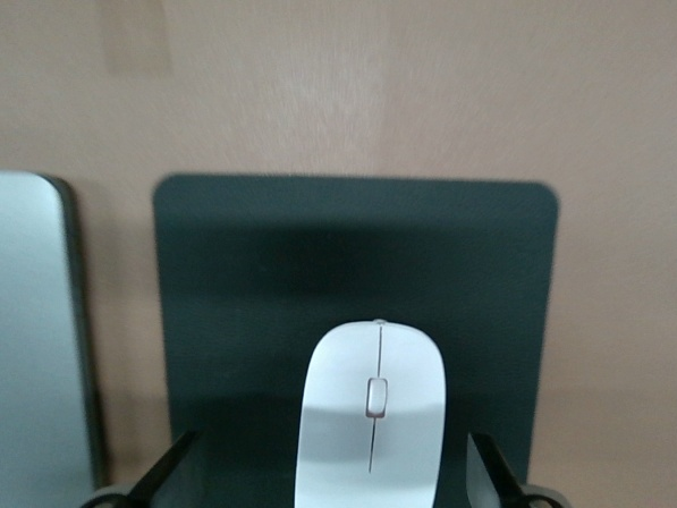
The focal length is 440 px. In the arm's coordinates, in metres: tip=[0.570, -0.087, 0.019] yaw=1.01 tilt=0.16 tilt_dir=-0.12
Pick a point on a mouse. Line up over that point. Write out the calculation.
Mouse: at (371, 429)
Going straight down, the gripper lands at: (338, 421)
Offset right in the image ≈ 0.013 m
Offset up in the image ≈ -0.004 m
Image right, in the arm's axes = (cos(yaw), sin(yaw)) = (cos(1.01), sin(1.01)) = (0.532, 0.847)
Image up, in the arm's axes = (-sin(yaw), cos(yaw)) = (-0.847, 0.532)
Move = offset right · image right + offset up · image up = 0.013 · (0.532, 0.847) + (-0.004) · (-0.847, 0.532) = (0.010, 0.009) m
Goal = tip + move = (0.570, -0.087) + (0.010, 0.009) = (0.580, -0.078) m
Length of the move = √(0.010² + 0.009²) = 0.013 m
Lined up already (within 0.02 m)? 0.013 < 0.02, so yes
